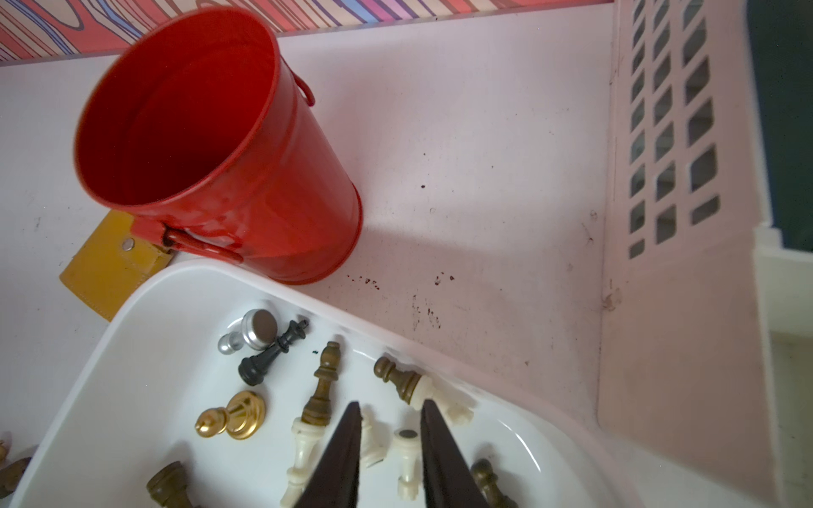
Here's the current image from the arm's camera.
Give the end-effector-frame move to the red cup @ (x=246, y=185), all three parts.
61 mm to the left, 59 mm up, 53 mm forward.
Give the end-effector-frame move to the storage box @ (x=197, y=265), all three parts.
107 mm to the left, 13 mm up, 72 mm forward.
